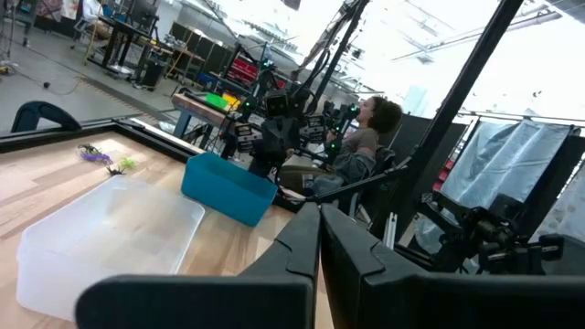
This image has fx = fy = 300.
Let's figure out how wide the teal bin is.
~0.175 meters.

